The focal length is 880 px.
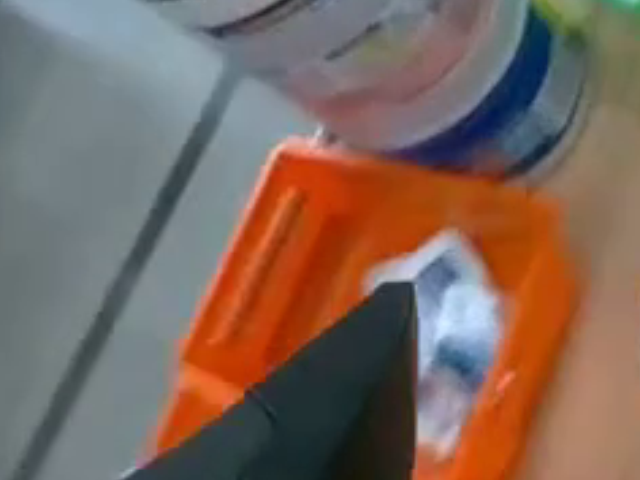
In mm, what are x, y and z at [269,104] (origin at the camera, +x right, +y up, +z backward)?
(-100, 287, -1879)

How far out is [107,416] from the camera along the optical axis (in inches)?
72.79

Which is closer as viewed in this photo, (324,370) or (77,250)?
(324,370)

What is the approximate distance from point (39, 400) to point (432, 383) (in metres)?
1.789

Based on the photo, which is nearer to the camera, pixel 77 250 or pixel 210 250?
pixel 210 250

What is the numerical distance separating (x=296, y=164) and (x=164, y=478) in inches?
13.35

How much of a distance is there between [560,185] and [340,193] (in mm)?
102

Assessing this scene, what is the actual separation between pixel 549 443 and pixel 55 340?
1.843 m

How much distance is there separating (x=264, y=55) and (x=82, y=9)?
2.433 metres

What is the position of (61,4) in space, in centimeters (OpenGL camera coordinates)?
(-73.8, 68.8, -265.6)

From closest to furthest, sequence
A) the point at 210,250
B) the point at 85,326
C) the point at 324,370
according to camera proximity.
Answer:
1. the point at 324,370
2. the point at 210,250
3. the point at 85,326

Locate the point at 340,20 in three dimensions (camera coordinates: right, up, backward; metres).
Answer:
(0.007, 0.069, -0.275)

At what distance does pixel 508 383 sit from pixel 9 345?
2004 millimetres

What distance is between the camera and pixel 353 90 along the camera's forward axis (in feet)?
0.996

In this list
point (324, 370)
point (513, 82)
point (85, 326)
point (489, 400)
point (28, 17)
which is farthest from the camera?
point (28, 17)

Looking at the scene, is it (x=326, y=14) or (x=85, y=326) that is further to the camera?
(x=85, y=326)

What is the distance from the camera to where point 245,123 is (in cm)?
190.4

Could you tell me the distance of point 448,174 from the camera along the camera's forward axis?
0.342 meters

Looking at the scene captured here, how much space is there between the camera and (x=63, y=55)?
253.2 cm

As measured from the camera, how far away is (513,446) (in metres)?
0.332

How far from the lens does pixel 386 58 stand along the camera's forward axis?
291mm

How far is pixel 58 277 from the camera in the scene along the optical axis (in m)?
2.134

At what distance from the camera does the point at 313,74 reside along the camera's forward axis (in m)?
0.296
